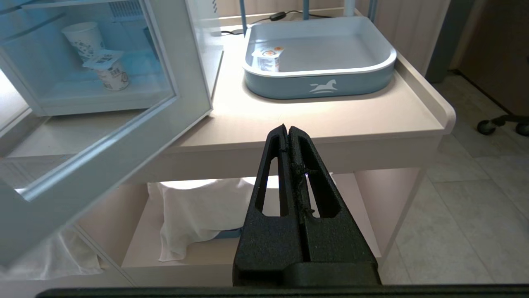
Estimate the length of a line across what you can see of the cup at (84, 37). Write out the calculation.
True size ≈ 6.7 cm
Opposite edges: (73, 46), (98, 28)
Size in pixels = √((98 − 73)² + (46 − 28)²) = 31 px
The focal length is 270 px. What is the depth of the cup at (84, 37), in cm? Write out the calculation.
Distance from the camera = focal length × true size ÷ size in pixels = 270 × 6.7 ÷ 31 = 58.4 cm
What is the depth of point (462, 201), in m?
1.348
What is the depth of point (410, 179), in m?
0.581
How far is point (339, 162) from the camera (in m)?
0.507
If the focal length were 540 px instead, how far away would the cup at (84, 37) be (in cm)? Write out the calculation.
Distance from the camera = focal length × true size ÷ size in pixels = 540 × 6.7 ÷ 31 = 116.7 cm
